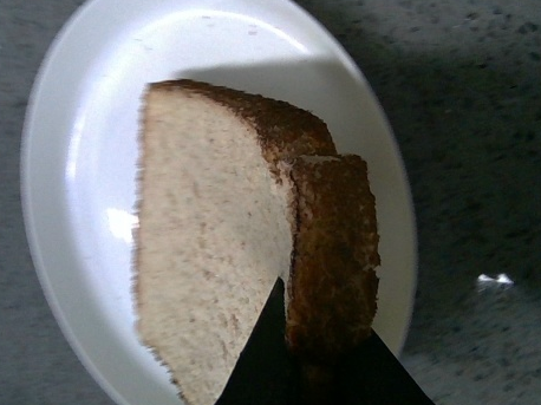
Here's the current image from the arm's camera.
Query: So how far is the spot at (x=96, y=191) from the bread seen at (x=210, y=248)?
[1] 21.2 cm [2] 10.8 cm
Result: 2
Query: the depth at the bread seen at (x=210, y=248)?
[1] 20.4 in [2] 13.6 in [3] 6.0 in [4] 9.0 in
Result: 3
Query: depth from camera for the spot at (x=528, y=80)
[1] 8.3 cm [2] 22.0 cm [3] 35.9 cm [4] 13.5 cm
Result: 4
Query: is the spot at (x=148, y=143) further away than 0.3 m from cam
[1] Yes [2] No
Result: 2
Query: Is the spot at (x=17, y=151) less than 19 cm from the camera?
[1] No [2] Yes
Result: 1
